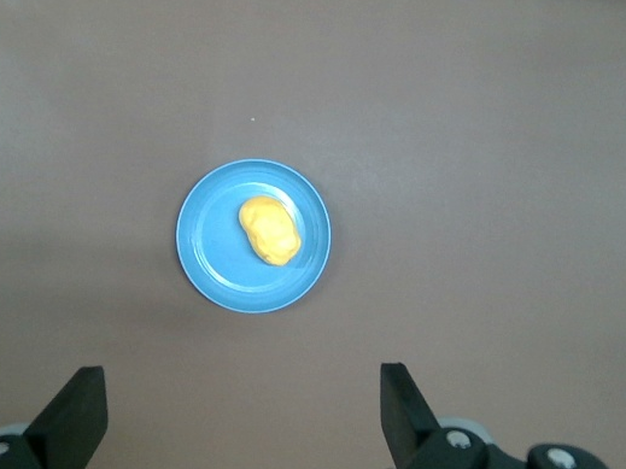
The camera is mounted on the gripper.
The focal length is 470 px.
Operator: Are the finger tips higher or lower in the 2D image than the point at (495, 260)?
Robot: lower
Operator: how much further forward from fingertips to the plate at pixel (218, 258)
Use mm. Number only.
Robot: 437
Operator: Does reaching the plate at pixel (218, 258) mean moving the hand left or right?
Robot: left
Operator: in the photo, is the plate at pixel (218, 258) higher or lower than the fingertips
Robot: higher
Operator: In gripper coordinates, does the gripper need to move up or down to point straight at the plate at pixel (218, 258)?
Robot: down
